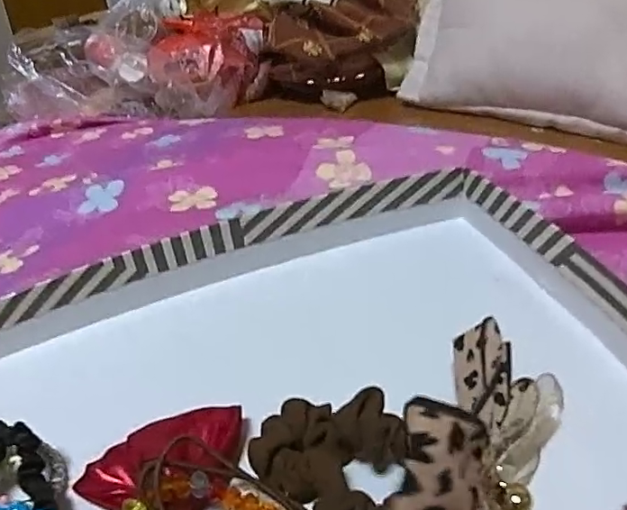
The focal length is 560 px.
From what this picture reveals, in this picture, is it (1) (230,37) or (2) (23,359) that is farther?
(1) (230,37)

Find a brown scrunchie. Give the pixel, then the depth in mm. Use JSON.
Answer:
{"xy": [328, 446], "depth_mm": 189}

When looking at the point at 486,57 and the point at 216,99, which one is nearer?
the point at 486,57

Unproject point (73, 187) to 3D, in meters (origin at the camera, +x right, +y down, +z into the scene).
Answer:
(-0.225, -0.074, 0.495)

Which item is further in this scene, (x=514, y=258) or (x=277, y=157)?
(x=277, y=157)

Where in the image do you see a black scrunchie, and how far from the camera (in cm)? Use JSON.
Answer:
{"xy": [4, 450], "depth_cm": 18.8}

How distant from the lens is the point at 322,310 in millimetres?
281

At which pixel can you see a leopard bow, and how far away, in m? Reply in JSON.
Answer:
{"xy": [445, 491], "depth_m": 0.135}

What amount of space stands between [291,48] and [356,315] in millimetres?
568

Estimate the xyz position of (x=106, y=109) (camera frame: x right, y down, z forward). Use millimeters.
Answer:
(-298, -233, 774)

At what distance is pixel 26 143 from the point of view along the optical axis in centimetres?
68.5

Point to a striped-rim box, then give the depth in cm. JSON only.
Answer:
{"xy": [184, 257], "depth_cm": 29.7}

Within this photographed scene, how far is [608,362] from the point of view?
0.23 m

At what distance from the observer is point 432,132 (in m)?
0.50

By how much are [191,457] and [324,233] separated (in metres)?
0.17

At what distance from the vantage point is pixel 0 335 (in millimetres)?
270

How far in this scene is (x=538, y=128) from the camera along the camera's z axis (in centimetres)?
64.9

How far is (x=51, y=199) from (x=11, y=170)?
0.538 feet

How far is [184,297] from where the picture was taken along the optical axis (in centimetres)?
30.0

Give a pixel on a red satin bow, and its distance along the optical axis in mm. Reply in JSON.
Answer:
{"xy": [130, 478], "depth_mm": 184}

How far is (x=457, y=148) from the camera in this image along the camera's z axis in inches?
17.58

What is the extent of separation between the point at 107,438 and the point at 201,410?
48 millimetres
